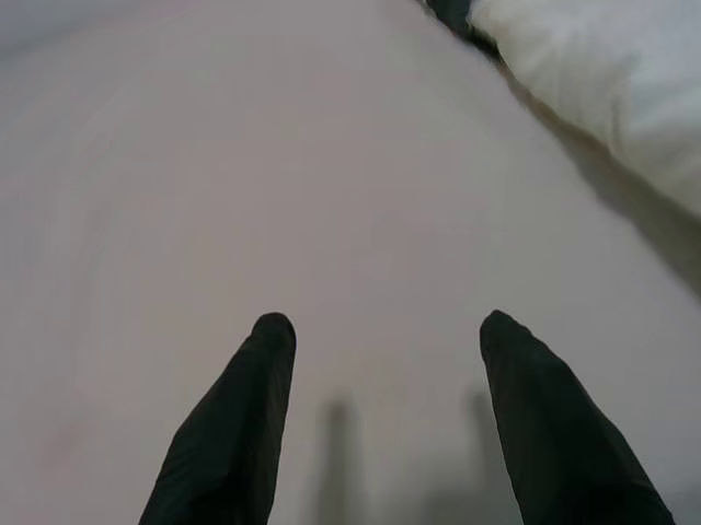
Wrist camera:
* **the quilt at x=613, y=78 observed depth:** 234 mm
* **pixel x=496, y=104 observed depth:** 293 mm
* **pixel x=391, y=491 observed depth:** 172 mm
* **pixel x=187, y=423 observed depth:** 68 mm
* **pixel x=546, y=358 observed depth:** 83 mm
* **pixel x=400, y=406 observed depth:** 189 mm
